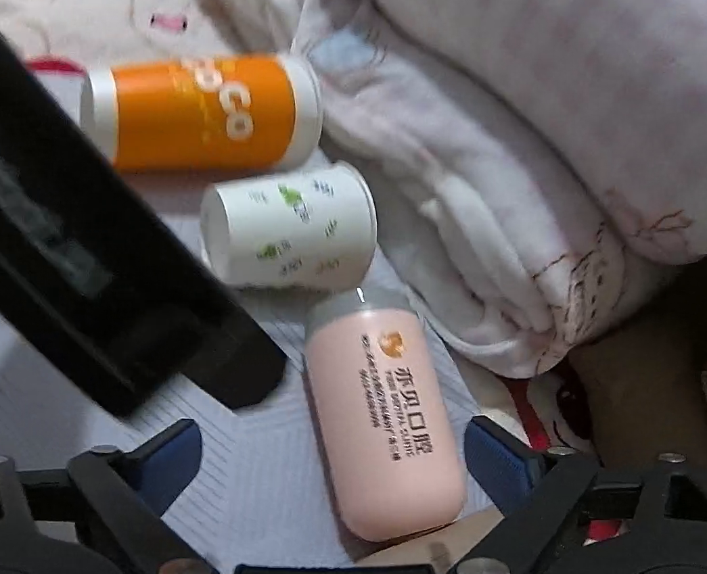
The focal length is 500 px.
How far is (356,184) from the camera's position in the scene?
0.27m

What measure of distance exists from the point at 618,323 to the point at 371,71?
0.28 meters

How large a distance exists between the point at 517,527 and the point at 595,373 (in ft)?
1.10

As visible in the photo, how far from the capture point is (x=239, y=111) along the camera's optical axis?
270mm

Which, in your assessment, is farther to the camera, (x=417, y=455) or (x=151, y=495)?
(x=417, y=455)

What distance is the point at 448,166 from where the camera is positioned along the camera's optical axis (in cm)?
31.6

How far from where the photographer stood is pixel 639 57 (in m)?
0.22

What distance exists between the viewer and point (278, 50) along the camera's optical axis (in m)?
0.41

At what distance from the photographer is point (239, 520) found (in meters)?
0.20

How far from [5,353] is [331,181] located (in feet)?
0.61

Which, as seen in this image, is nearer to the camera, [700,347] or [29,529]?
[29,529]

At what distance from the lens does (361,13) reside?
385 millimetres

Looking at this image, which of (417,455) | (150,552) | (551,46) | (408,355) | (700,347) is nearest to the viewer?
(150,552)

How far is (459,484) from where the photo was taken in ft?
0.68

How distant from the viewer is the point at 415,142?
32.4 cm

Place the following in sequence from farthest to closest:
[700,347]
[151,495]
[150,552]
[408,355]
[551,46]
[700,347] → [551,46] → [408,355] → [151,495] → [150,552]

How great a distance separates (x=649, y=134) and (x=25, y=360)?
0.34 metres

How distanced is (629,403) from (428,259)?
196 millimetres

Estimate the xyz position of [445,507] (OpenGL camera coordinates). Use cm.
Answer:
(4.0, -9.4, -20.0)

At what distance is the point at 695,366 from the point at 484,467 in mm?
341

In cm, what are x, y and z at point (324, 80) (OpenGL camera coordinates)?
(-2.1, 16.1, -36.9)

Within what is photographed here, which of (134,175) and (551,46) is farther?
(134,175)

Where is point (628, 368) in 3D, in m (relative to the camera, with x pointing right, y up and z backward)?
(0.216, -0.061, -0.350)
